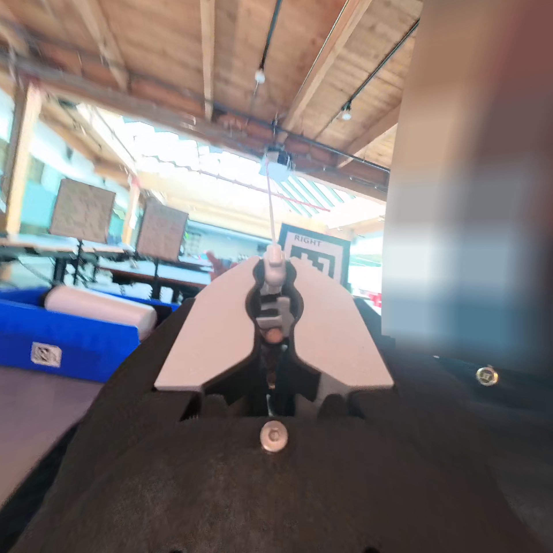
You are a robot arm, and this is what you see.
(1) Is pixel column 370, row 351 more than 0.06 meters from where the picture was taken? Write 1 for yes and 0 for no.
Solution: 1
(2) How far does pixel column 274, row 53 lie from the point of view of this shot, in m? Digits only.
Solution: 2.74
(3) From the viewpoint of this shot, is pixel column 28, row 130 under 1.7 meters away? Write 1 for yes and 0 for no.
Solution: 0
(4) What is the direct line distance between pixel column 370, row 351 and pixel column 147, row 5, in m? Digits only.
Solution: 4.05
(5) the depth at pixel column 147, row 5, in m? Digits only.
Solution: 2.49
(6) Compare the depth of pixel column 361, row 184 and pixel column 242, row 310; which is closer to the camera?
Solution: pixel column 242, row 310
(7) For this image, determine the depth of pixel column 292, row 111. I need it in m. Digits only.
Solution: 3.40
(8) Distance between pixel column 292, row 111 and pixel column 242, row 310 please
I need it in m. Digits only.
Solution: 4.12
